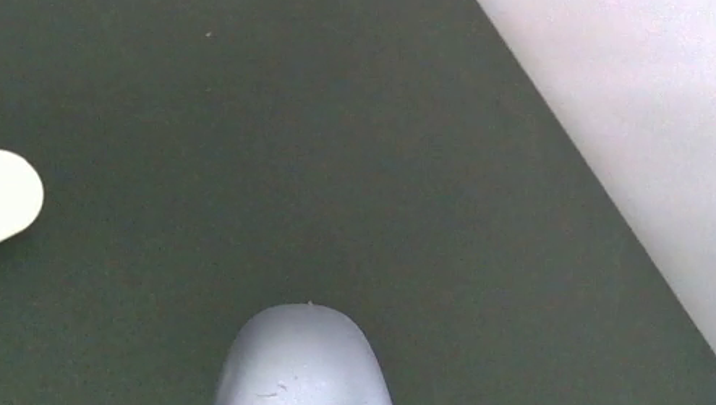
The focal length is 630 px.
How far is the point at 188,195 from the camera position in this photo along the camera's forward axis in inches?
13.50

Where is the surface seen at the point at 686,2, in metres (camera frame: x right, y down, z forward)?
(0.318, -0.196, 0.632)

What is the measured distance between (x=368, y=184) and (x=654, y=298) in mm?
347

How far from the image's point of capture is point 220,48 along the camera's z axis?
0.411 metres

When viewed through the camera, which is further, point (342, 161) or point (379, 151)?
point (379, 151)

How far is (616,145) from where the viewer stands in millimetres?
707

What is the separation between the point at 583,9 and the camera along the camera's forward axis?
689 millimetres

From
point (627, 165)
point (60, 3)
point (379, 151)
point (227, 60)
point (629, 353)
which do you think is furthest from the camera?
point (627, 165)

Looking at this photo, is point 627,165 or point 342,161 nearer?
point 342,161

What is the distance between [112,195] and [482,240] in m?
0.290

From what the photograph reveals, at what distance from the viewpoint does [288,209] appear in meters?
0.385

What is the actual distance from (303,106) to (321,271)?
124mm

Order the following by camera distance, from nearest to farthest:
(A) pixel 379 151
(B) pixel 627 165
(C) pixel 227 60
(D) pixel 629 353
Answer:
(C) pixel 227 60 → (A) pixel 379 151 → (D) pixel 629 353 → (B) pixel 627 165

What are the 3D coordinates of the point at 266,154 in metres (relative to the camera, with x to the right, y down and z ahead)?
(-0.059, -0.031, 0.395)

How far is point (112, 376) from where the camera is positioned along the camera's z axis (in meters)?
0.274

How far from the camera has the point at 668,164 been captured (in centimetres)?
68.1

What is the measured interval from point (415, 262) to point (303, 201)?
0.094m

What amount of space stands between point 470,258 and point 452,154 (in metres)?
0.096

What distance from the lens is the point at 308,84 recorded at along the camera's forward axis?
1.489 ft

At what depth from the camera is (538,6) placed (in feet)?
2.348

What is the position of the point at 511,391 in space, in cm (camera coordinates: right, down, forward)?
(10.1, 12.6, 44.0)

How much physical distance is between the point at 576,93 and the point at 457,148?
251mm
